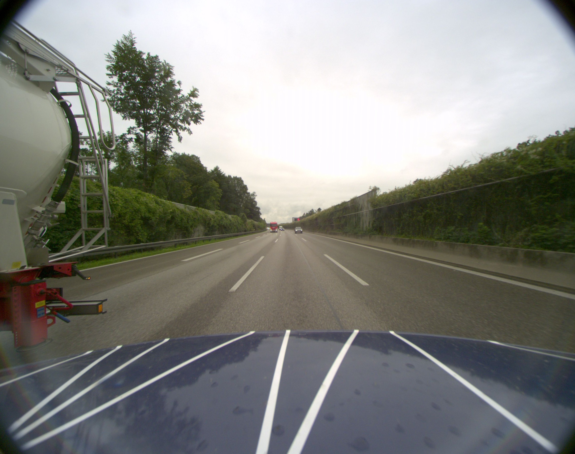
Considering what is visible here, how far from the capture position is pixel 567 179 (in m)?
5.00

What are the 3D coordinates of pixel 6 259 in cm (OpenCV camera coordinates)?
(-286, 31, 205)

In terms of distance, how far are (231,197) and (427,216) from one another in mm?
74386

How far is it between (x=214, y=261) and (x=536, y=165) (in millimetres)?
12233

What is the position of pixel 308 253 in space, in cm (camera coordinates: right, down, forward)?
(125, 150, 1245)

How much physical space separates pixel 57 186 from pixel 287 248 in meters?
13.9

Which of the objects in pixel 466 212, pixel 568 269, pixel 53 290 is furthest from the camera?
pixel 466 212

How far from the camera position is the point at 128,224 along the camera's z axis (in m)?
13.9

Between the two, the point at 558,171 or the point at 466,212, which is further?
the point at 466,212

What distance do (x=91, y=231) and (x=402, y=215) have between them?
46.9ft

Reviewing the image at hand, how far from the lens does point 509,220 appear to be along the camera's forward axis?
6.67m

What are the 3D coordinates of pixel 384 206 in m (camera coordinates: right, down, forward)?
(6.87, -1.66, 14.43)

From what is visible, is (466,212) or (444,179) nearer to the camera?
(466,212)

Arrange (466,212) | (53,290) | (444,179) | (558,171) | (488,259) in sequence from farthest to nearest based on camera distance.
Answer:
(444,179) → (466,212) → (488,259) → (558,171) → (53,290)

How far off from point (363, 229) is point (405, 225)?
6921 millimetres

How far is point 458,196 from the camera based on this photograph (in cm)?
867

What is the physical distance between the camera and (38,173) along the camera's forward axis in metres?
2.13

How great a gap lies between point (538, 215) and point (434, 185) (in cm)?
412

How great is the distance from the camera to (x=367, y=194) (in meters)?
18.5

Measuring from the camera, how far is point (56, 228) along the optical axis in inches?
99.2

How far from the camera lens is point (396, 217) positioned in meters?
13.5

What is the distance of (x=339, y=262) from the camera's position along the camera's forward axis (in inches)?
361

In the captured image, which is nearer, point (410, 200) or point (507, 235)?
point (507, 235)
